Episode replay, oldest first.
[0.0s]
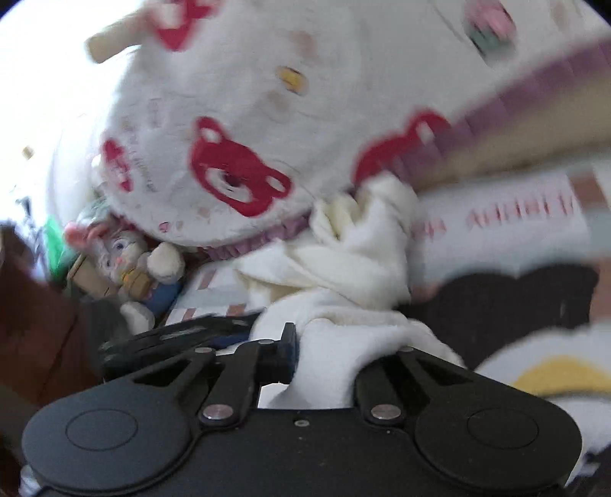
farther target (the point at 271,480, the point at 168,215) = point at 168,215
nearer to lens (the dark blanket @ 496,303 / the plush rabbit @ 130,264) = dark blanket
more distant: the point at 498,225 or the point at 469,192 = point at 469,192
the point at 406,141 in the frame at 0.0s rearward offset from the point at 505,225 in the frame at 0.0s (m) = 0.101
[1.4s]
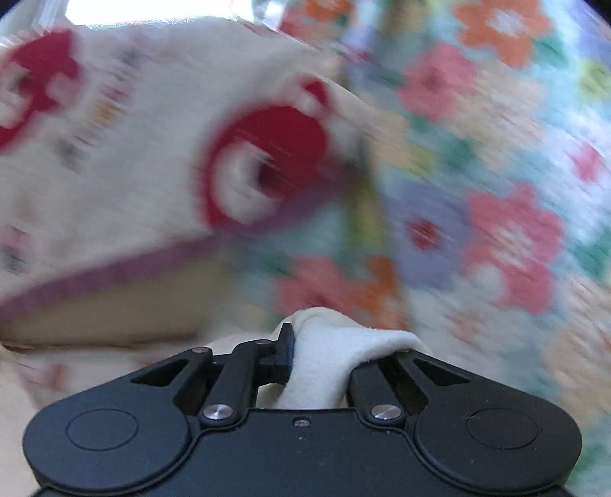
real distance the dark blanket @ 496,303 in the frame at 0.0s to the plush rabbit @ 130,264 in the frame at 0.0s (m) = 0.949
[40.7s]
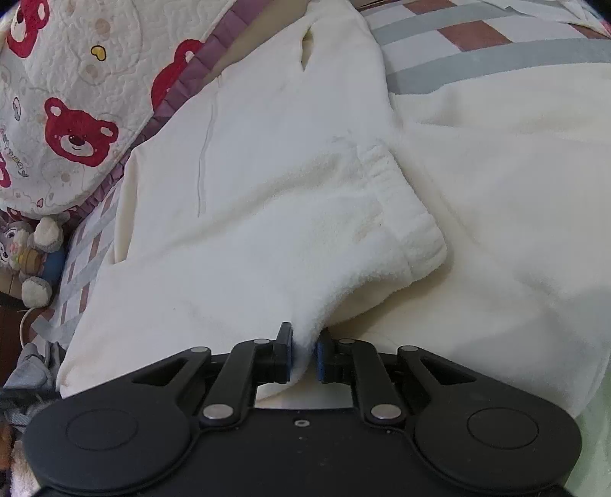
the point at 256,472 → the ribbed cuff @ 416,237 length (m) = 0.122
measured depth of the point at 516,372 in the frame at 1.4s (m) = 0.245
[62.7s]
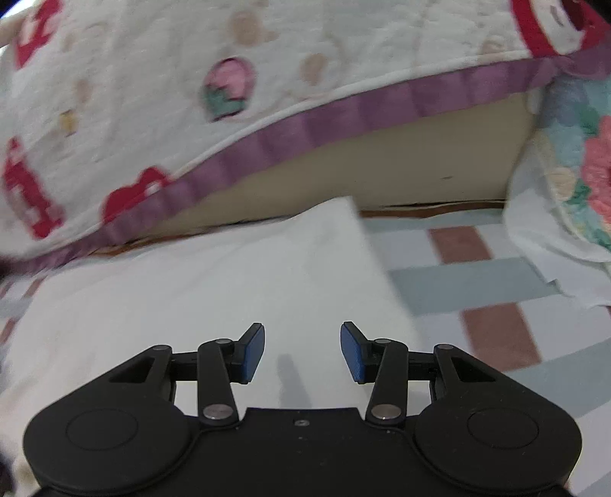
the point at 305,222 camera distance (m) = 0.334
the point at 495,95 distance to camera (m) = 0.220
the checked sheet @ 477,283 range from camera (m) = 0.259
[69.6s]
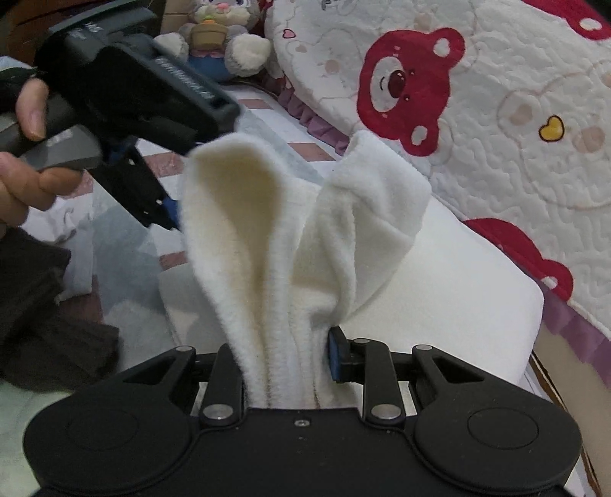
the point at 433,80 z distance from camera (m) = 0.358
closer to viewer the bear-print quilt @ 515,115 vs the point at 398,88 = bear-print quilt @ 515,115
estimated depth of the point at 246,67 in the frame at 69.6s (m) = 0.593
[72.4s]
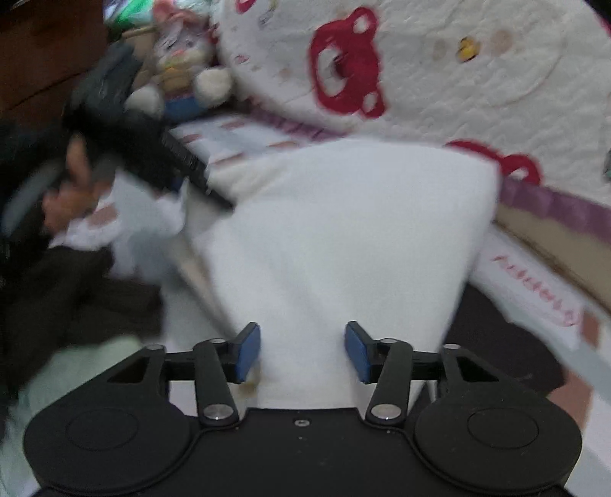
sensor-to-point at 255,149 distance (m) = 0.563
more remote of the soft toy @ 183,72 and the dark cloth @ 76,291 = soft toy
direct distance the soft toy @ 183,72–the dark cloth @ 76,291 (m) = 0.749
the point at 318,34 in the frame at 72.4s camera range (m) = 0.482
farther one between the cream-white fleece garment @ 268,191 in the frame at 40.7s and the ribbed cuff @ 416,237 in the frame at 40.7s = cream-white fleece garment
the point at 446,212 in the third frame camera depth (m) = 0.143
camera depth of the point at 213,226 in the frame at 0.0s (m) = 0.727
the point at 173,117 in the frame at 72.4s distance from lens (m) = 0.739
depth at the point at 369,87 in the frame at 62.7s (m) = 0.257
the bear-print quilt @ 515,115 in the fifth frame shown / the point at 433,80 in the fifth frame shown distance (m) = 0.148
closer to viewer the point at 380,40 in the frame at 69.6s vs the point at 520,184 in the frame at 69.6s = point at 520,184 in the frame at 69.6s
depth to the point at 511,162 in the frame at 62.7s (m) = 0.304
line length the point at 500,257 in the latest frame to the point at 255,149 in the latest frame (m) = 0.499
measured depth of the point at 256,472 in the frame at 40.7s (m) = 0.041
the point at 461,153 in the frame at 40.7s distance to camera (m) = 0.143
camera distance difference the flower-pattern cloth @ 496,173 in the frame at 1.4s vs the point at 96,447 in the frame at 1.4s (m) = 0.248
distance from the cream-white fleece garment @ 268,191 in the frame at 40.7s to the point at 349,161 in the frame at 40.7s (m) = 0.068
